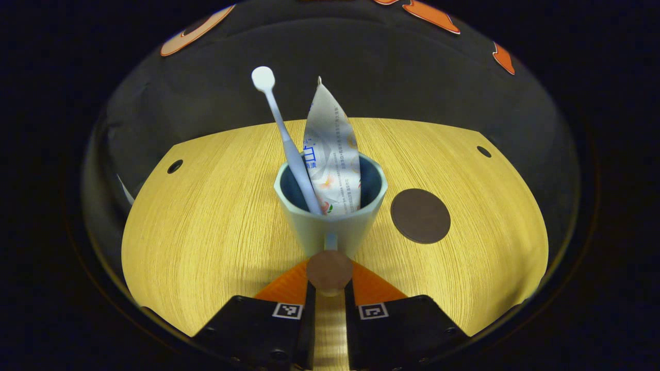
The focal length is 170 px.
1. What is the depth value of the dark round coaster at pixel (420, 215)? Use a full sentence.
The dark round coaster at pixel (420, 215) appears at a camera distance of 23.2 cm.
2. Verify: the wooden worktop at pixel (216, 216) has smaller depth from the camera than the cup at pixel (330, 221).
no
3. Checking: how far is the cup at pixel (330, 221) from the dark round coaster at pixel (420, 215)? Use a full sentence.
The 3D distance between the cup at pixel (330, 221) and the dark round coaster at pixel (420, 215) comes to 18.9 cm.
